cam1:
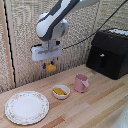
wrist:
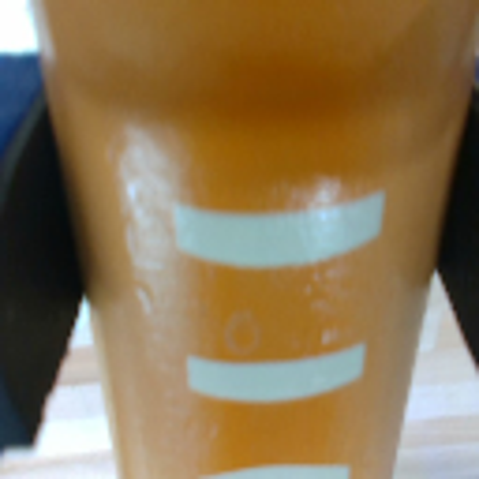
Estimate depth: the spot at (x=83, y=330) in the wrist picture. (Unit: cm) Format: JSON {"estimate_cm": 36.5}
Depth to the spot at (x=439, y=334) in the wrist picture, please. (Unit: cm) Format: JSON {"estimate_cm": 37.6}
